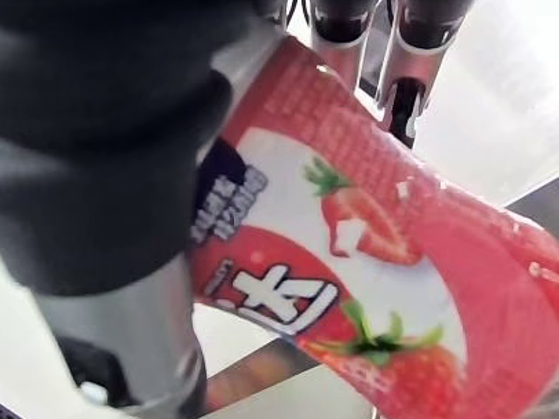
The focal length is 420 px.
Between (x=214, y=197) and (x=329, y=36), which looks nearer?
(x=214, y=197)

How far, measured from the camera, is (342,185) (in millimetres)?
87

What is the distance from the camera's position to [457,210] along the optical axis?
93 millimetres

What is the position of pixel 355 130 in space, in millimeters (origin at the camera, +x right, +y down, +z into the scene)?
(16, -17, 89)

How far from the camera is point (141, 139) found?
0.06 m

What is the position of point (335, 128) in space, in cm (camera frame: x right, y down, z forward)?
(1.2, -1.7, 8.7)

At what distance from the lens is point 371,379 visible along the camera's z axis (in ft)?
0.32

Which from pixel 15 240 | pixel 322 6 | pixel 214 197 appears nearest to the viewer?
pixel 15 240

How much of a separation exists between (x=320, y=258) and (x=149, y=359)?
1.51 inches

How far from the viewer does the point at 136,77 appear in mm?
50

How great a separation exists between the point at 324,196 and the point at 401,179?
0.69 inches

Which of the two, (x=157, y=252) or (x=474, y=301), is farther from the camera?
(x=474, y=301)

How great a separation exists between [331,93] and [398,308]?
48 mm

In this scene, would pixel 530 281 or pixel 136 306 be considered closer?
pixel 136 306

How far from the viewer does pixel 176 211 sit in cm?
6.5

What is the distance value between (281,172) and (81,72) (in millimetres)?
45

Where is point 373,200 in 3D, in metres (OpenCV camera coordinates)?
(0.020, -0.002, 0.088)

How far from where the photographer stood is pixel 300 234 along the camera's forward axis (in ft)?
0.29

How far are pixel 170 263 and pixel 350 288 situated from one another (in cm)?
4.0

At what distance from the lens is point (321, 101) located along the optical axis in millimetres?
87

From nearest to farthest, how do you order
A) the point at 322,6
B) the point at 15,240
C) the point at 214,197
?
1. the point at 15,240
2. the point at 214,197
3. the point at 322,6

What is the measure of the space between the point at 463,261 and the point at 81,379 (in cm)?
8.0

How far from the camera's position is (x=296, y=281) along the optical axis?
0.295 feet
